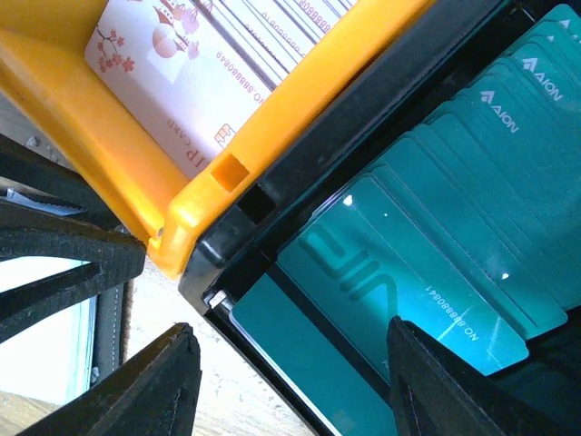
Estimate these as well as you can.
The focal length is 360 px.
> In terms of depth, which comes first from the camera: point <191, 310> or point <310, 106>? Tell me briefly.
Looking at point <191, 310> and point <310, 106>, the camera sits closer to point <310, 106>.
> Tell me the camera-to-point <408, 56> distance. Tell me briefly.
In this image, the depth of point <408, 56> is roughly 7.3 cm.
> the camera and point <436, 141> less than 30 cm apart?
yes
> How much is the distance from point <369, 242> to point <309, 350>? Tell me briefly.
The distance separating point <369, 242> and point <309, 350> is roughly 4.6 cm.
